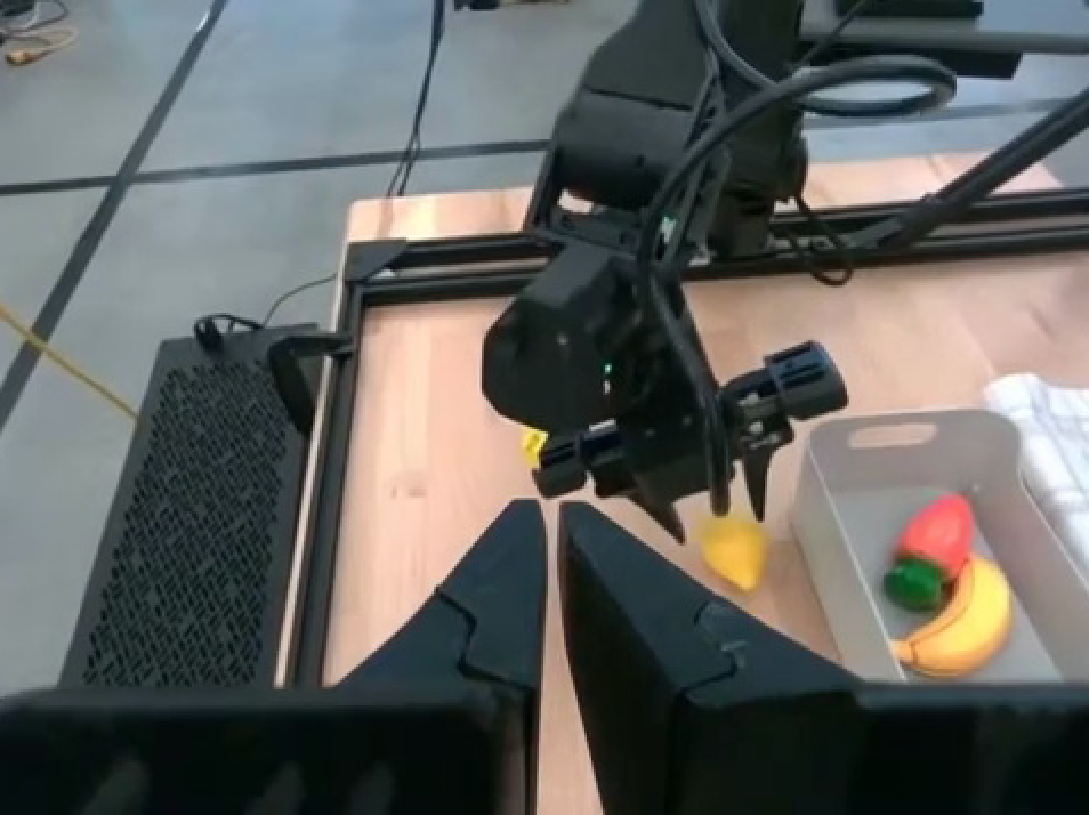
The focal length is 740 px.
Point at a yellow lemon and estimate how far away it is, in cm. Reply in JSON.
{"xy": [733, 537], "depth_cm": 48.2}
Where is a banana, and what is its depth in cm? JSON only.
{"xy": [955, 642], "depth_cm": 43.4}
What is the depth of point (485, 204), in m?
0.799
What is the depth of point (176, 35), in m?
3.337
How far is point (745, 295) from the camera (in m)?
0.684
